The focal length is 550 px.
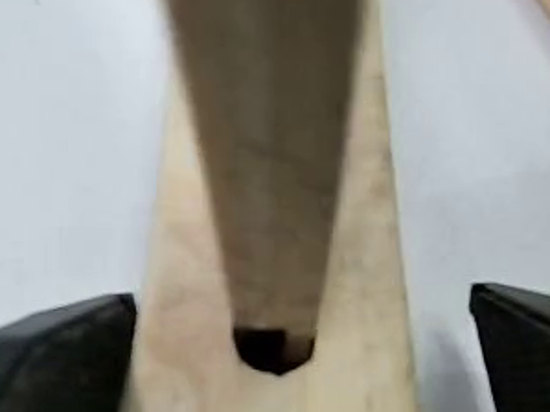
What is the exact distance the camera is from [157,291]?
88 mm

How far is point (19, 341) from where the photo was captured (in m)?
0.068

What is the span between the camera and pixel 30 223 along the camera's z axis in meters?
0.117

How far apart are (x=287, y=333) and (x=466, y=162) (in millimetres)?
74

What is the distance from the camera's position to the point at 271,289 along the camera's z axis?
66 mm

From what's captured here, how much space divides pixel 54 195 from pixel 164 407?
0.202 feet

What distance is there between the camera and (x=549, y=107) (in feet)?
0.470

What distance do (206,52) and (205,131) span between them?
11 millimetres

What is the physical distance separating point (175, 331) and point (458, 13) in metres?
0.122

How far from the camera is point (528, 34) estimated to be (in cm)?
15.8

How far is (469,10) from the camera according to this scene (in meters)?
0.161

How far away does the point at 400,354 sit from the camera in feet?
0.266

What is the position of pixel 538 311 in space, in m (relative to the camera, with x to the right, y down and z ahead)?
(0.038, 0.015, 0.078)

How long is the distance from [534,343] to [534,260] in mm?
45

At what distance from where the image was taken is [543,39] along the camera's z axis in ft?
0.517

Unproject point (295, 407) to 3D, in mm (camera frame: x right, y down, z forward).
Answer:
(3, 29, 76)

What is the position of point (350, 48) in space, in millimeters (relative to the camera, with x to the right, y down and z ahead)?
(6, -12, 45)
